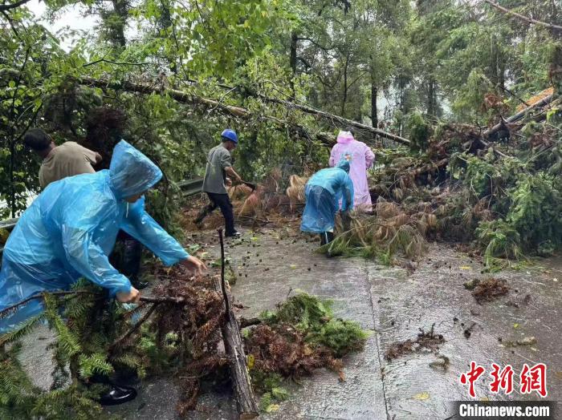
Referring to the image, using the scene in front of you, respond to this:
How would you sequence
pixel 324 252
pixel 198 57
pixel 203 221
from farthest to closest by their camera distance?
pixel 203 221
pixel 324 252
pixel 198 57

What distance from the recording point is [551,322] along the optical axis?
4.08 m

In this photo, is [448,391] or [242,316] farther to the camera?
[242,316]

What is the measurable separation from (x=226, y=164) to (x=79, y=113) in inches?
94.5

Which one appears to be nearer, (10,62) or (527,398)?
(527,398)

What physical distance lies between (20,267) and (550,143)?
285 inches

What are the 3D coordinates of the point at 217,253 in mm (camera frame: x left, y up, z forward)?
(987, -676, 6809)

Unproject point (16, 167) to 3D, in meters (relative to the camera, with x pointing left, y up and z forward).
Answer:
(3.81, 0.62, 6.34)

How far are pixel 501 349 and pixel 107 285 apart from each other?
3087 millimetres

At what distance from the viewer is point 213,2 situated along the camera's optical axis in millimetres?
4543

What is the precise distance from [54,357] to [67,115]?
4.08 meters

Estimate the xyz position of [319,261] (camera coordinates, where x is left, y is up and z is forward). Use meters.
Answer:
(-0.54, -0.74, 6.25)

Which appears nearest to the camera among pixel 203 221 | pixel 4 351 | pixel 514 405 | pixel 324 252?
pixel 4 351

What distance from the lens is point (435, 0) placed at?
19453 millimetres

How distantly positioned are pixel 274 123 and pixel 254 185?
4.67 ft

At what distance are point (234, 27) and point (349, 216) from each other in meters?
3.37

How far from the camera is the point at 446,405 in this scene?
2938 millimetres

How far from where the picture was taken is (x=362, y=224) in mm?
6809

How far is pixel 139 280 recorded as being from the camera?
213 inches

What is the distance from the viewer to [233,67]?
17.6 feet

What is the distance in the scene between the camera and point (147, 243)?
330cm

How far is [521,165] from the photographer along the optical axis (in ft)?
22.1

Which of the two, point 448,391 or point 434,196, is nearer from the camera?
point 448,391
